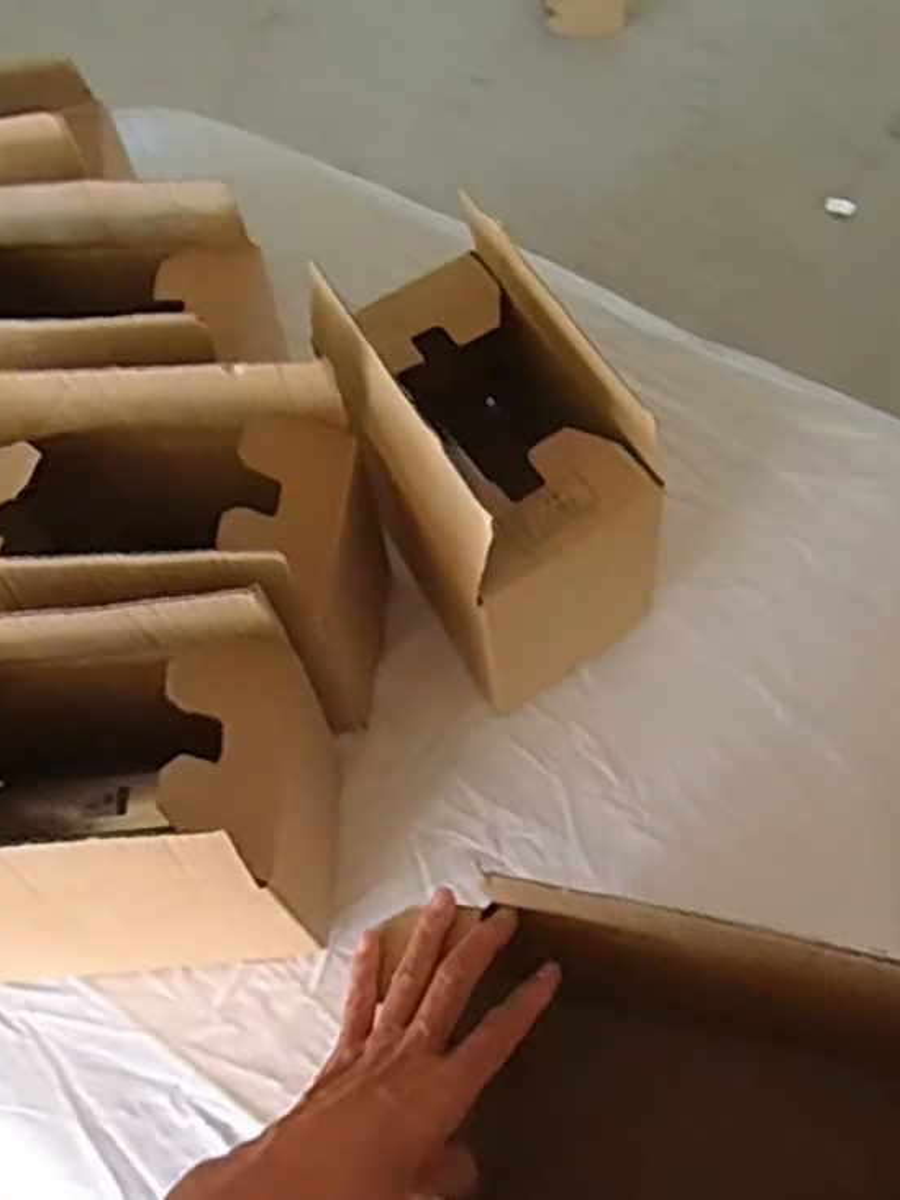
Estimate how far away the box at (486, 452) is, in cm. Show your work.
Edges: (312, 264), (556, 680)
True size ≈ 31.9 cm
Size in the image = sqrt((556 - 312)^2 + (680 - 264)^2) = 482 px
Focal length ≈ 1050 px
Distance = focal length * true size / size in the image = 1050 * 31.9 / 482 = 69.5 cm
